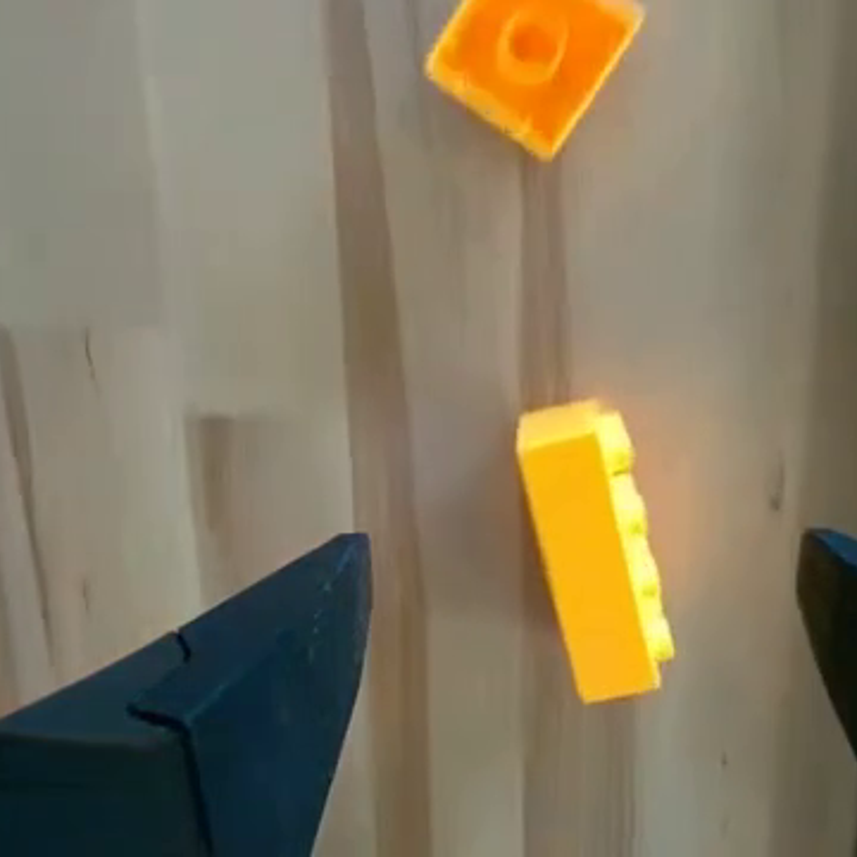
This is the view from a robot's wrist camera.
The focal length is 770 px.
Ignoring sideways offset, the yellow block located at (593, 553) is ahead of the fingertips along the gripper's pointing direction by 5.2 cm.
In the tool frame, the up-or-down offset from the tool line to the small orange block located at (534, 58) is 7.2 cm up.
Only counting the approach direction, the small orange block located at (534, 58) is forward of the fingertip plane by 7.5 cm.
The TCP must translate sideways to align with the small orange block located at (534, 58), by 0.7 cm to the left.
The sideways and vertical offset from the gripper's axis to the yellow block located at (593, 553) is 0.6 cm to the right and 2.8 cm down.
